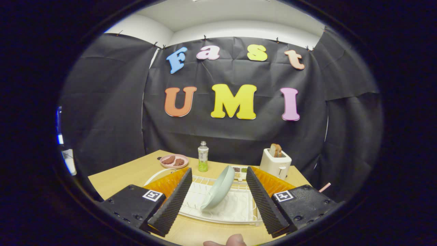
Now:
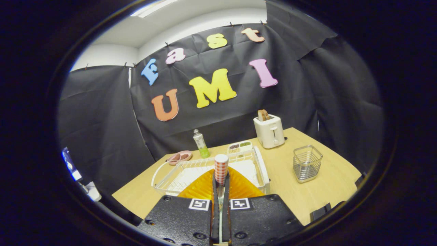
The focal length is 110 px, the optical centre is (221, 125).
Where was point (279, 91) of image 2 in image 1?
[296, 127]
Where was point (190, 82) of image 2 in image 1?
[213, 87]
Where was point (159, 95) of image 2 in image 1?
[175, 87]
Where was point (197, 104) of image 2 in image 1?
[212, 112]
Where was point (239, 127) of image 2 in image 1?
[245, 150]
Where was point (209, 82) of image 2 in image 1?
[233, 94]
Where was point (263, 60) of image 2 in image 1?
[295, 91]
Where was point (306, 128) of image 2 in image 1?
[303, 168]
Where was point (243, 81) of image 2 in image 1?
[267, 106]
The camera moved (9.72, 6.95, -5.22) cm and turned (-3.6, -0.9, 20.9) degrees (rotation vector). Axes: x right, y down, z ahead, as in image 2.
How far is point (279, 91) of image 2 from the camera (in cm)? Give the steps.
Same point in image 1: (296, 127)
Lens distortion: too large to triangulate
Estimated depth ≈ 79.2 cm
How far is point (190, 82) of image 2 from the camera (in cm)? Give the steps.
Same point in image 1: (213, 87)
Lens distortion: too large to triangulate
Estimated depth ≈ 87.2 cm
